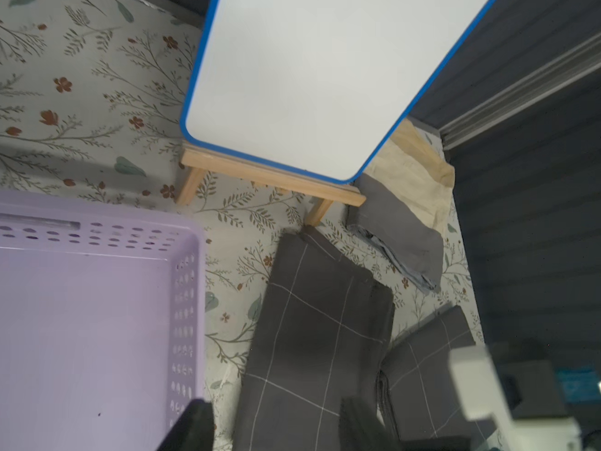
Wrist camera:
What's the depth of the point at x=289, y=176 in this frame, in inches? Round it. approx. 13 in
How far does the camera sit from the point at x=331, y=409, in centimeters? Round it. approx. 38 cm
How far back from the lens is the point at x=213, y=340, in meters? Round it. approx. 0.32 m
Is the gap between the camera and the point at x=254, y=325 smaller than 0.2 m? no
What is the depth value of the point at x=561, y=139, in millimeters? approx. 621 mm
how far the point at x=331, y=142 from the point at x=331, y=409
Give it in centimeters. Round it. approx. 30 cm
